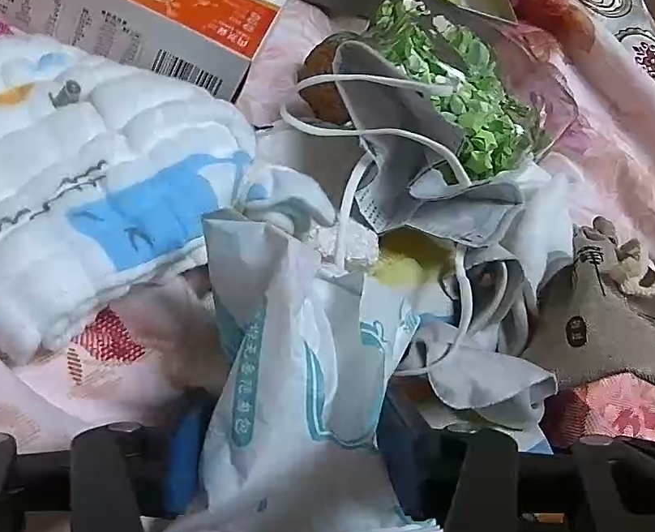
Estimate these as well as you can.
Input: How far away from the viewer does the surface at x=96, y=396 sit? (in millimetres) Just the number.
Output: 145
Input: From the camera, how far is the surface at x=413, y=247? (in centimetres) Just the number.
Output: 23.7
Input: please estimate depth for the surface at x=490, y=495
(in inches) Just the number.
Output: 3.1
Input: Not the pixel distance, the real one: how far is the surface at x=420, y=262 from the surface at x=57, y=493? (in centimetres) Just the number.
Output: 17.3
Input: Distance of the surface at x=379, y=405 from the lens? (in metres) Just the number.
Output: 0.129
